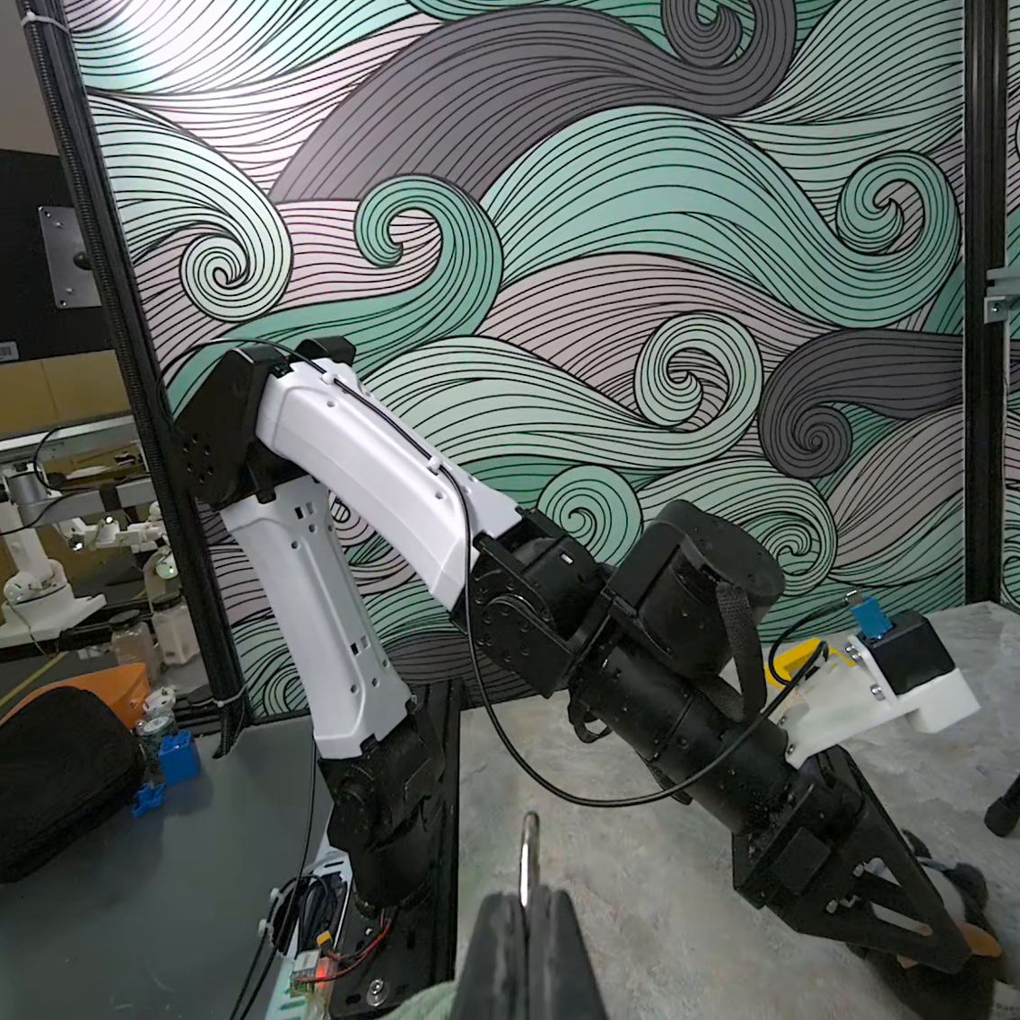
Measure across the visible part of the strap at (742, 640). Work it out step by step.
Actual size: about 6.7 cm
Edge pixels: (729, 581), (759, 710)
Size in pixels = sqrt((759 - 729)^2 + (710 - 581)^2) = 132 px
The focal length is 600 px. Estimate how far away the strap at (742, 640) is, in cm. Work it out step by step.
Depth = focal length * actual size / size in pixels = 600 * 6.7 / 132 = 30.5 cm
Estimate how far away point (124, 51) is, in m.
0.616
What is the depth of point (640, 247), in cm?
72.9
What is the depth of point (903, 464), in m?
0.838
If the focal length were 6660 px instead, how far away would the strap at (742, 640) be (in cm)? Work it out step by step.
Depth = focal length * actual size / size in pixels = 6660 * 6.7 / 132 = 338.0 cm
